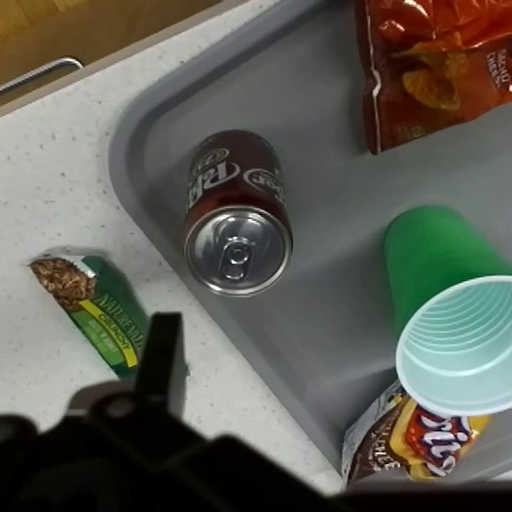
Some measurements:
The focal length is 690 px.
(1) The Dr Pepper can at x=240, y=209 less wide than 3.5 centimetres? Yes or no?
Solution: no
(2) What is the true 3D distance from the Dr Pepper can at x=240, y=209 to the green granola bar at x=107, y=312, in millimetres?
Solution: In the real scene, the Dr Pepper can at x=240, y=209 and the green granola bar at x=107, y=312 are separated by 165 millimetres, point to point.
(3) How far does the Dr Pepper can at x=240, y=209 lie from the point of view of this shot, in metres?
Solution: Looking through the camera, the Dr Pepper can at x=240, y=209 is about 0.336 metres away.
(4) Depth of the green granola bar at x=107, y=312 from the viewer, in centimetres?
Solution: The green granola bar at x=107, y=312 has a depth from the camera of 46.1 centimetres.
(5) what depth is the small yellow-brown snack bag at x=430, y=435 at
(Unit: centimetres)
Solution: The camera sees the small yellow-brown snack bag at x=430, y=435 at a depth of 52.3 centimetres.
